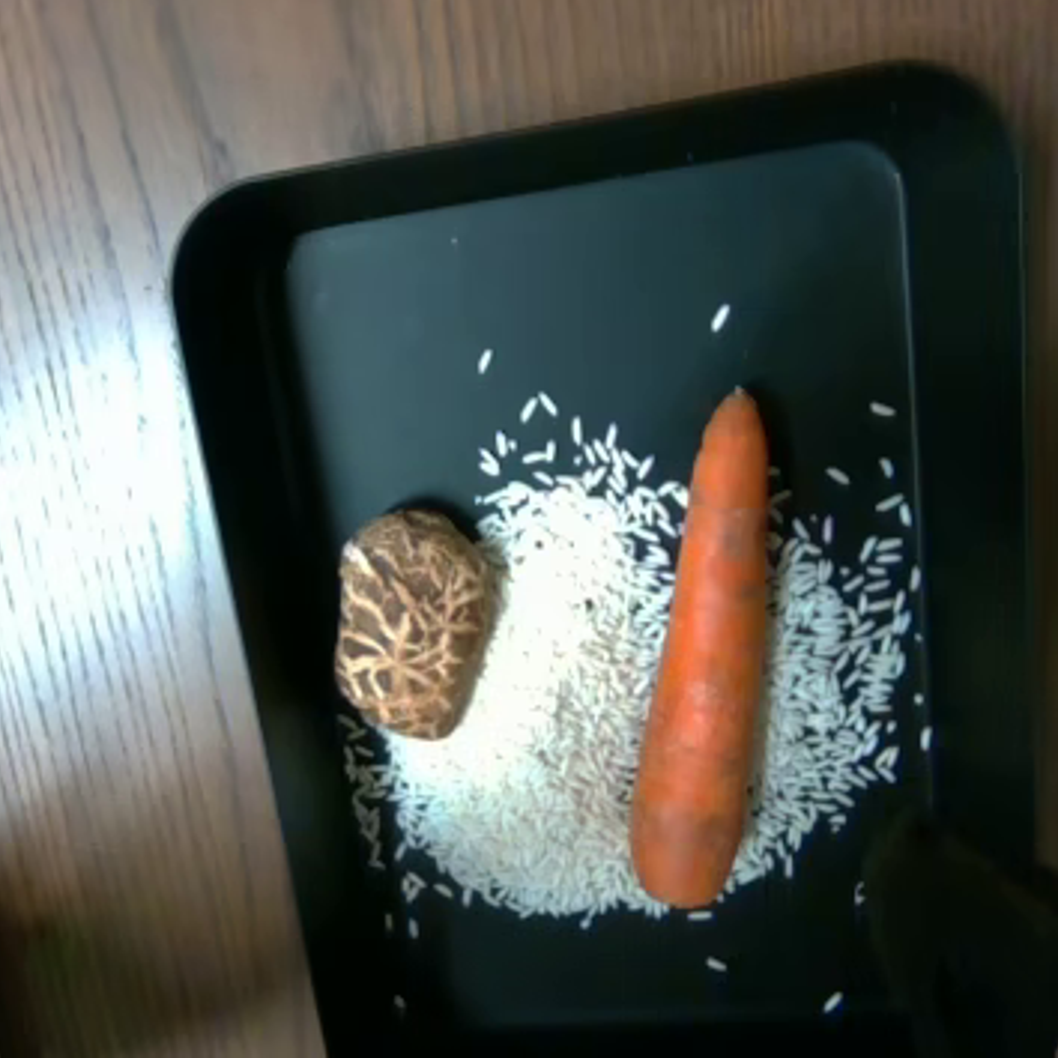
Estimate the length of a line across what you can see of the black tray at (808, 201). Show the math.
Physical size ≈ 18.8 cm
Opposite edges: (252, 671), (1023, 533)
Size in pixels = √((1023 - 252)² + (671 - 533)²) = 783 px
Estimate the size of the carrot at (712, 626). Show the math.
Physical size ≈ 13.5 cm
Opposite edges: (676, 903), (743, 393)
Size in pixels = √((743 - 676)² + (903 - 393)²) = 514 px
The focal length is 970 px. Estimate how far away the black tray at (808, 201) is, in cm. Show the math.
Depth = focal length · physical size / size in pixels = 970 · 18.8 / 783 = 23.3 cm
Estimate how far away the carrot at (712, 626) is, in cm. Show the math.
Depth = focal length · physical size / size in pixels = 970 · 13.5 / 514 = 25.5 cm
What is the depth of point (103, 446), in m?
0.283
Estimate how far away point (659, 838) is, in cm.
25.5
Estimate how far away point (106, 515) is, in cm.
28.8
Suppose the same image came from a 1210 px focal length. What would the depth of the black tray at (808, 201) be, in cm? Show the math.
Depth = focal length · physical size / size in pixels = 1210 · 18.8 / 783 = 29.1 cm
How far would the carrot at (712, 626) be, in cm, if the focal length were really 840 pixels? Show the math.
Depth = focal length · physical size / size in pixels = 840 · 13.5 / 514 = 22.1 cm
